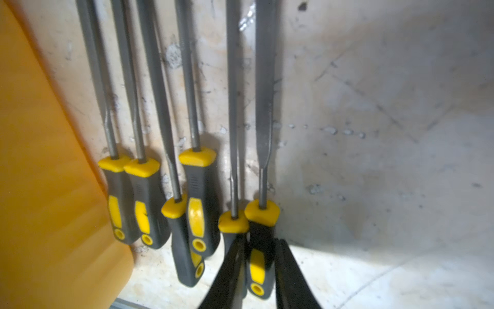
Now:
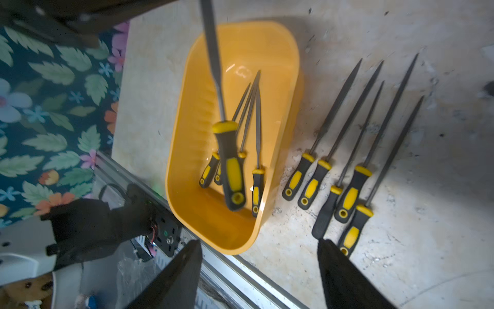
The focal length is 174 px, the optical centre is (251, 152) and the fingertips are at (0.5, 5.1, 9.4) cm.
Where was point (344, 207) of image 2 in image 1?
[195, 234]
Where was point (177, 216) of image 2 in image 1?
out of view
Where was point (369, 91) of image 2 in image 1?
out of view
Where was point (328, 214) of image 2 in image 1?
[184, 251]
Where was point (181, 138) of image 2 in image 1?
out of view
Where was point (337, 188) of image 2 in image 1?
[173, 206]
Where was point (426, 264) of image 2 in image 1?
[347, 264]
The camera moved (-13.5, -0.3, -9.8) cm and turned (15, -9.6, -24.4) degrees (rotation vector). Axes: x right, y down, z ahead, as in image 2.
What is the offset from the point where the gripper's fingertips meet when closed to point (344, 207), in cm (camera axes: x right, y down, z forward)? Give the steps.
Same point in image 1: (195, 234)
Lens distortion: small
With the camera's turn undone = (195, 234) rotated by (-15, 9.6, 24.4) degrees = (178, 261)
Disparity in x = 178 − 344 = -166 px
Pixels from centre = 178 − 251 = -73 px
Depth = (focal length × move right − pixels from centre × move ahead) / disparity = (174 × (-13.5) − (-73) × (-9.8)) / (-166) = (-2349 − 715.4) / (-166) = -3064.4 / (-166) = 18.5 cm
Right of the camera ≈ 9.9 cm
Down from the camera ≈ 5.5 cm
Offset = (right, down, depth) − fingertips = (9.9, 5.5, 18.5) − (0.5, 5.1, 9.4) = (9.4, 0.4, 9.1) cm
Between the fingers? no
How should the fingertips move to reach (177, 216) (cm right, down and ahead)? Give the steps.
Same point in image 1: out of view, so can't triangulate
Estimated depth ≈ 23.9 cm
Right of the camera ≈ -10.3 cm
Down from the camera ≈ 8.3 cm
Offset = (right, down, depth) − fingertips = (-10.3, 8.3, 23.9) − (0.5, 5.1, 9.4) = (-10.8, 3.2, 14.5) cm
Between the fingers? no
